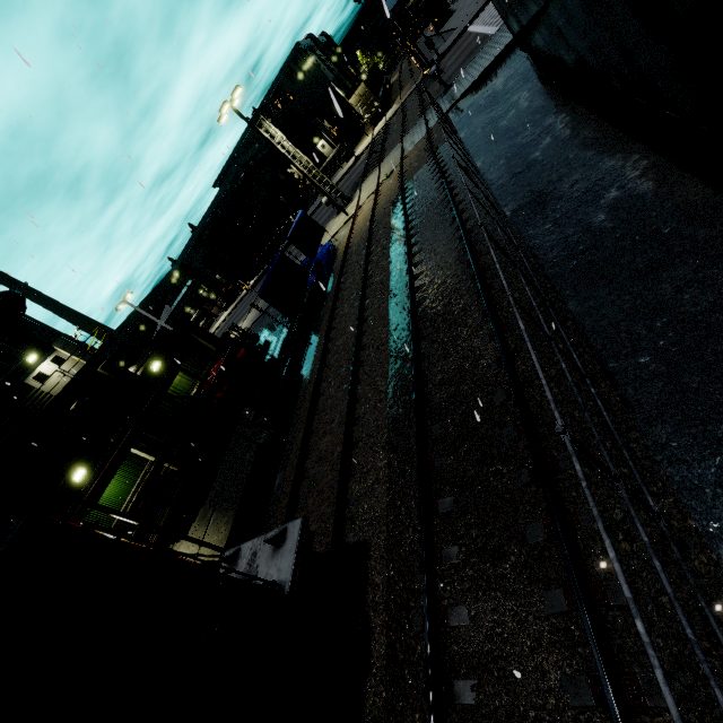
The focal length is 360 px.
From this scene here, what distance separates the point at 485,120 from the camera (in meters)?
15.8

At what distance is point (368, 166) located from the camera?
1277 inches

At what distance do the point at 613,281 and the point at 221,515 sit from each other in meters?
14.1

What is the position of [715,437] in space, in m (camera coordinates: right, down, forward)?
(3.91, 0.84, 3.99)

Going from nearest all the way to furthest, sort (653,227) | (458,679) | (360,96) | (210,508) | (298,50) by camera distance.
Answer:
(458,679), (653,227), (210,508), (360,96), (298,50)

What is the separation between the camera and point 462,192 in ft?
41.4

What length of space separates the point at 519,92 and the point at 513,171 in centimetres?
723

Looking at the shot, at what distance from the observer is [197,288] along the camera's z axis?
72.8 metres

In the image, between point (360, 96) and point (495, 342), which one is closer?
point (495, 342)

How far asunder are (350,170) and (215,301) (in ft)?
153

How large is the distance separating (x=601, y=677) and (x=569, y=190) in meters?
9.45

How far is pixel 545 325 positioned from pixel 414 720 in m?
5.46

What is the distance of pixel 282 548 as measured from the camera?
6207mm

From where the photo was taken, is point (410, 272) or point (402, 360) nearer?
point (402, 360)

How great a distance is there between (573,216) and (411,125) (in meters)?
24.1

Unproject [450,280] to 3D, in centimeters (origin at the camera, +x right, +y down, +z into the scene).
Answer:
(243, -222, 992)

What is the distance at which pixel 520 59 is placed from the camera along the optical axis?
17438 millimetres

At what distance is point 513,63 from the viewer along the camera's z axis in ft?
58.6

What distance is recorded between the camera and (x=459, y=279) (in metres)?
9.59

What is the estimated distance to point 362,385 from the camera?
10.4 m

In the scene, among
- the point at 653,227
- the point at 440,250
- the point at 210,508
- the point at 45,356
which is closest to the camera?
the point at 653,227

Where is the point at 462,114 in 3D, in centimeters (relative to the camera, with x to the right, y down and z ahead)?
(520, -1270, 1859)

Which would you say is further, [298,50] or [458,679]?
[298,50]
